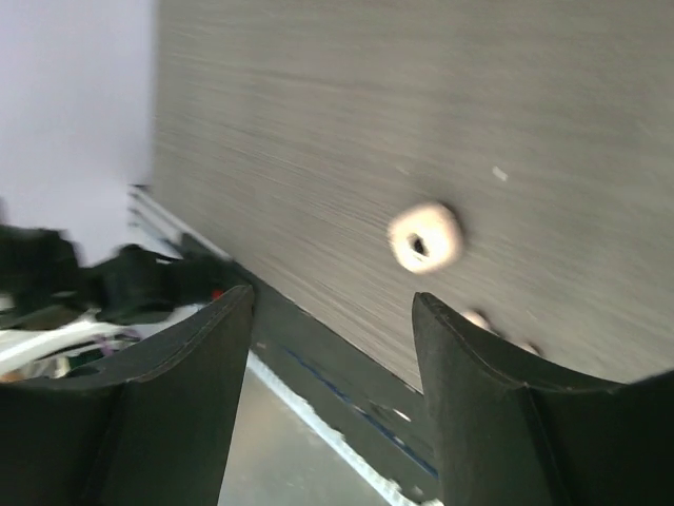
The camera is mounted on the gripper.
The point at 530,212 has a depth from the camera of 263mm.
Between the point at 530,212 and the point at 342,185, the distance is 168mm.
Relative to the camera, the point at 228,367 sits at a depth of 115mm.
The estimated depth of the point at 342,185 from the camera is 376mm.
